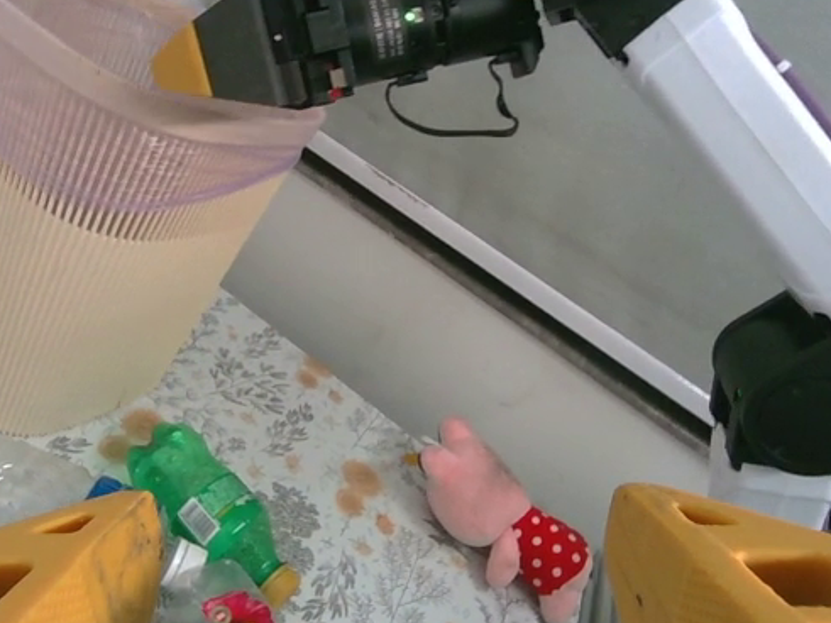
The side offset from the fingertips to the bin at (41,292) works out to twenty-two centimetres to the left.
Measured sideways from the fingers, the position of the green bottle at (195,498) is thirteen centimetres to the left.
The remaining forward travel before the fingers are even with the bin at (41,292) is thirty-one centimetres.
